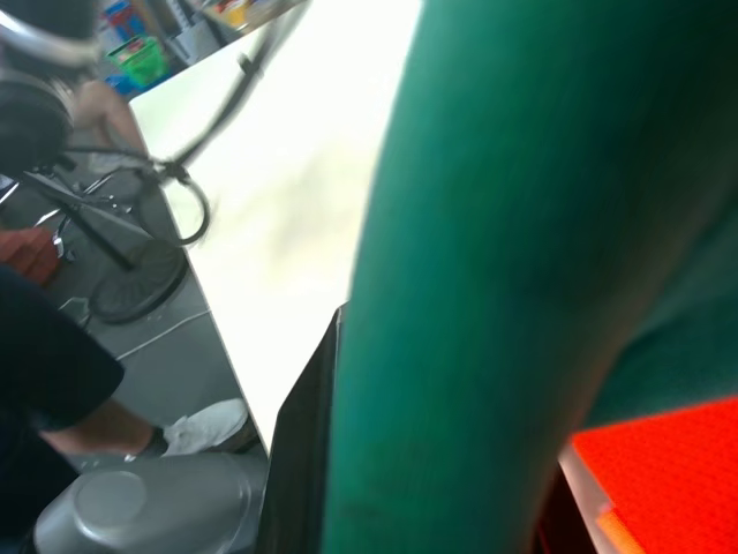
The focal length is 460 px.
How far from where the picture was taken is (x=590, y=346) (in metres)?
0.07

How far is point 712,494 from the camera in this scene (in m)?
0.16

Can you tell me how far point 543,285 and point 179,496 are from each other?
0.41m

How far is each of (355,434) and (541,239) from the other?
0.04m

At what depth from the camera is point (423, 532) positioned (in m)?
0.06

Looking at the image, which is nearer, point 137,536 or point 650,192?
point 650,192

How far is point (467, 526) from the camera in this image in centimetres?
6.2

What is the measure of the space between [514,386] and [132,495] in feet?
1.32

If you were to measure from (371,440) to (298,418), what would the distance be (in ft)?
0.04

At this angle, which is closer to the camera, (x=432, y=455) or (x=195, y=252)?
(x=432, y=455)

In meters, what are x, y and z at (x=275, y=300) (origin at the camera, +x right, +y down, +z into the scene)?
(-0.064, 0.017, 0.330)

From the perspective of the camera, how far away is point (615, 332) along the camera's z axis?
0.219 ft

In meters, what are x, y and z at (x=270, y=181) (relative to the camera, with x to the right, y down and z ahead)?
(-0.085, -0.087, 0.420)

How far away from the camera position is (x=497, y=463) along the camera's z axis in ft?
0.21

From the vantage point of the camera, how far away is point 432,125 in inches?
2.47

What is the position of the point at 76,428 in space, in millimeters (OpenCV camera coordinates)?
(-519, 276, 816)

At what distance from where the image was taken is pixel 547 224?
61 millimetres

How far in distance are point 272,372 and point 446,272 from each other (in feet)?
0.80

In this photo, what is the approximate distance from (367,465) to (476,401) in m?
0.02

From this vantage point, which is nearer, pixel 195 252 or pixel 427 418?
pixel 427 418

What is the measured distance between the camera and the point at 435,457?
6.3 centimetres
